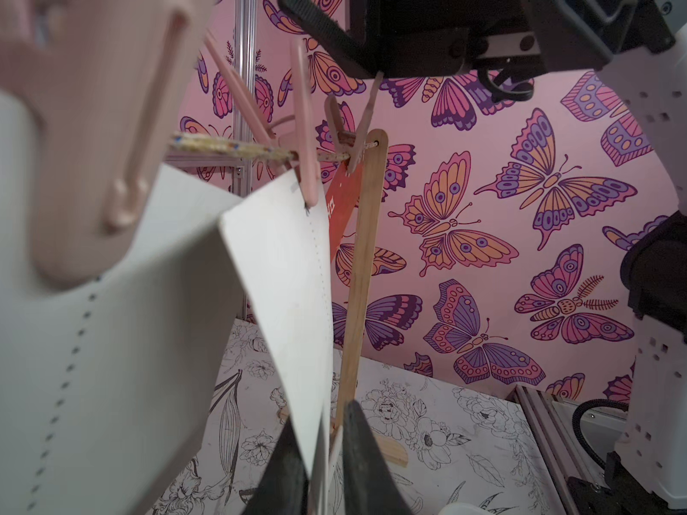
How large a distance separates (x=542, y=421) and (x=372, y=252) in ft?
1.726

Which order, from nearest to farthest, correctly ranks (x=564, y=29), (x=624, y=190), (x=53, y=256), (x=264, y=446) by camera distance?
(x=53, y=256) < (x=564, y=29) < (x=264, y=446) < (x=624, y=190)

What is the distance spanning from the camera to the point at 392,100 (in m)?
0.594

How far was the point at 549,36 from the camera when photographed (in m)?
0.100

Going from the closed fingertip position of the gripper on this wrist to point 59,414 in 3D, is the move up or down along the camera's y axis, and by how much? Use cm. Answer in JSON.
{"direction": "up", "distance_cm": 2.1}

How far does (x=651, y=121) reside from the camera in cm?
23.2

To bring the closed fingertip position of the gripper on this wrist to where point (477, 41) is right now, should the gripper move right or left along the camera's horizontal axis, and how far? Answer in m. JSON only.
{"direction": "right", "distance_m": 0.075}

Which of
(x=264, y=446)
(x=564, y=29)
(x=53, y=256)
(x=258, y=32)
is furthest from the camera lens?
(x=258, y=32)

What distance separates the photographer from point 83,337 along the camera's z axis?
0.169 ft

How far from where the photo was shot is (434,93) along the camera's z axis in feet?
1.878

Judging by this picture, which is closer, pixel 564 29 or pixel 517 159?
pixel 564 29

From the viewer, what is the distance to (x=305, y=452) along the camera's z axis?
0.068 metres

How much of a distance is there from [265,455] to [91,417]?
0.484m

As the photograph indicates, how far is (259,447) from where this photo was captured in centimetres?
46.9

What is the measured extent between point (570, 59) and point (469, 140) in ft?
1.710

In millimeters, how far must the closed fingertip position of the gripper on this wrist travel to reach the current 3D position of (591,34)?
148

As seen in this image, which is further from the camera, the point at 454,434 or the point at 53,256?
the point at 454,434

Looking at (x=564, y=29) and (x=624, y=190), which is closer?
(x=564, y=29)

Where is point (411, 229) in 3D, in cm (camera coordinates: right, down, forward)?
(14.9, -6.0, 65.8)

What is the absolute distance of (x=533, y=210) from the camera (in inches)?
23.06

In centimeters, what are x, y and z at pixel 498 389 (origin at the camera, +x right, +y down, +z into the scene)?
(36.3, 29.1, 70.8)

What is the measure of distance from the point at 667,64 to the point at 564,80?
404 millimetres

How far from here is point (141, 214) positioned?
0.163ft

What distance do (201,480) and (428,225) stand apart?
584 millimetres

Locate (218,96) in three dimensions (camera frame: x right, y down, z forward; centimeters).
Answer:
(-27.1, -32.8, 60.7)

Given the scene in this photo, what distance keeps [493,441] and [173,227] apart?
65.9 centimetres

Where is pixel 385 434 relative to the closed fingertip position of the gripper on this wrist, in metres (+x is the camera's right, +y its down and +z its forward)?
(0.079, 0.248, 0.433)
